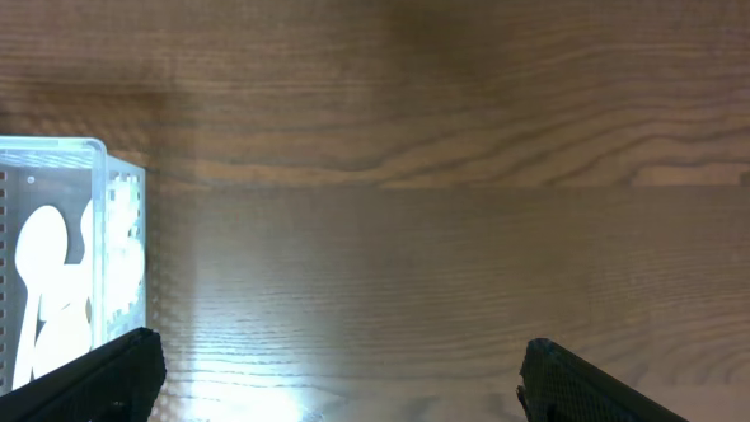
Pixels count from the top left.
How far across, left or right, is the spoon located at (42, 237) from the jaws?
238 millimeters left
Along the gripper's forward direction, how far do the fingertips have left to the spoon located at (42, 237)?
216 millimeters
